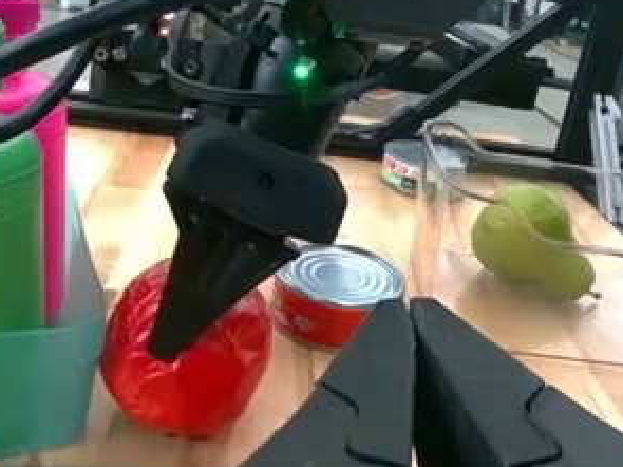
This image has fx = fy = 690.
Give me the range from the camera to point (197,326). Answer: Close to 28.6 centimetres.
Give me the range from the camera to point (491,66). Answer: Close to 77.4 centimetres.
Give me the range from the camera to point (180,394). Answer: Close to 29.9 centimetres.
Give me the range from the camera to point (199,62). Answer: Close to 29.4 centimetres.
Give me the range from the camera to point (336,66). Answer: Close to 28.7 centimetres.
Give me the range from the camera to point (319,237). Answer: Close to 24.2 centimetres.
